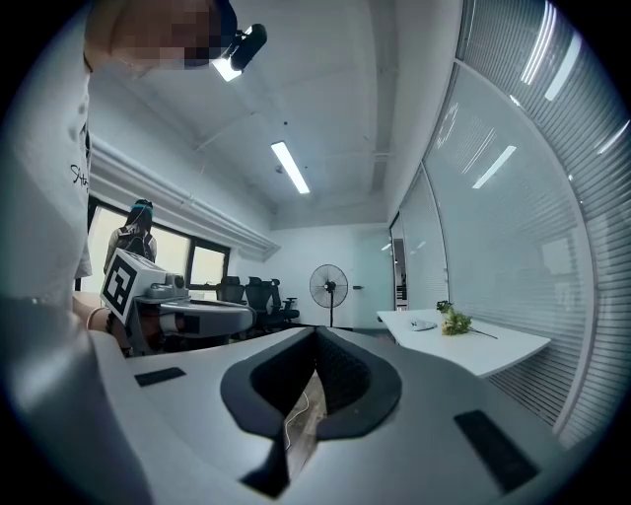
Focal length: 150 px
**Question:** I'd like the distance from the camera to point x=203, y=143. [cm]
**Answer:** 164.7 centimetres

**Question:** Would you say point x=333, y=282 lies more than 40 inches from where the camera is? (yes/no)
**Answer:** Yes

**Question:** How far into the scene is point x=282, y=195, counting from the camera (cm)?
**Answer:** 366.6 centimetres

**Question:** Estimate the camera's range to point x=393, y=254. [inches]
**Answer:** 117.7 inches

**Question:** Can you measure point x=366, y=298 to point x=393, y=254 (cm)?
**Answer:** 109.4 centimetres

